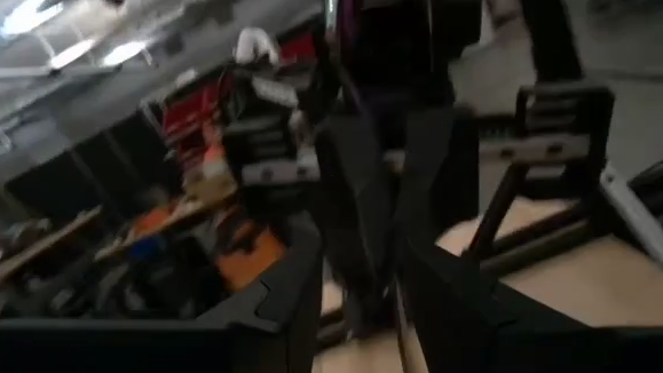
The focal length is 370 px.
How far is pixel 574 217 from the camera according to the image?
579mm

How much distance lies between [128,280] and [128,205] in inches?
66.34

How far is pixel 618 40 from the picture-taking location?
393.2 cm

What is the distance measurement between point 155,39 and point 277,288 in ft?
15.610

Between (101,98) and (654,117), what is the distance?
510.0 cm

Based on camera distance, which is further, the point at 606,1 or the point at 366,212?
the point at 606,1

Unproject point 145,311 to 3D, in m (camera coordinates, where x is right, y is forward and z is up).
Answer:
(-1.375, 2.739, -0.930)

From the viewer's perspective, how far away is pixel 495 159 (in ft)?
0.577

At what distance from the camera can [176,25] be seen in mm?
4099

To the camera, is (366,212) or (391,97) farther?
(391,97)

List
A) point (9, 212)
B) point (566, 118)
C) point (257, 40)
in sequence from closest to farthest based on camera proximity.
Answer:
point (566, 118) → point (257, 40) → point (9, 212)

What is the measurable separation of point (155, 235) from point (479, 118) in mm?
3173

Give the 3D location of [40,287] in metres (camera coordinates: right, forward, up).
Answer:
(-2.375, 3.018, -0.828)

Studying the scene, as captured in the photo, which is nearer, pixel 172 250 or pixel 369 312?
pixel 369 312

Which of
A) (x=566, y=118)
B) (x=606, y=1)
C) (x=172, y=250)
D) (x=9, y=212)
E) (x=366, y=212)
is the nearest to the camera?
(x=366, y=212)

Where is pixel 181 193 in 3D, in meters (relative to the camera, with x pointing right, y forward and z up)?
(-1.314, 3.262, -0.066)

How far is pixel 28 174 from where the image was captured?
4.103 metres

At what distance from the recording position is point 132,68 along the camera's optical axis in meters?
4.136

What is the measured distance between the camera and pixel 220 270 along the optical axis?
2.568 m

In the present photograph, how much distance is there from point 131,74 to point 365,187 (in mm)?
4752

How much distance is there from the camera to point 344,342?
59.7cm

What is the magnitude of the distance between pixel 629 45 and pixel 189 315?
4820 mm

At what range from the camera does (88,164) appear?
13.570ft
